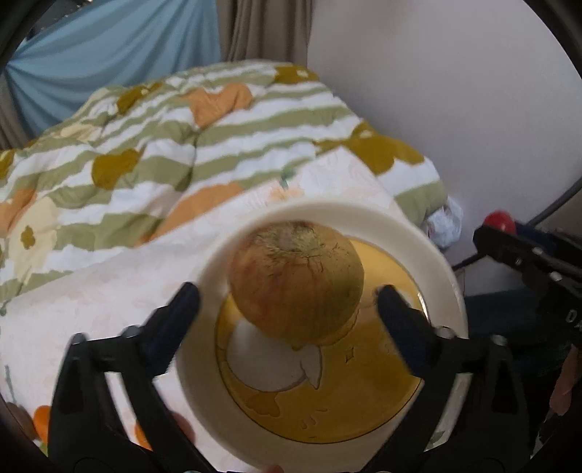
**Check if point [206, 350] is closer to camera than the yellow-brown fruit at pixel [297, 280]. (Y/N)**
N.

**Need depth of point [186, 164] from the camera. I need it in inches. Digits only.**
17.6

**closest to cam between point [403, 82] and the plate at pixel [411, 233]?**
plate at pixel [411, 233]

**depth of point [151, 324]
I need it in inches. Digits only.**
2.7

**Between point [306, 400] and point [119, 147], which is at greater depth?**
point [119, 147]

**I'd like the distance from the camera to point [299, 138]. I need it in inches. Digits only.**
20.3

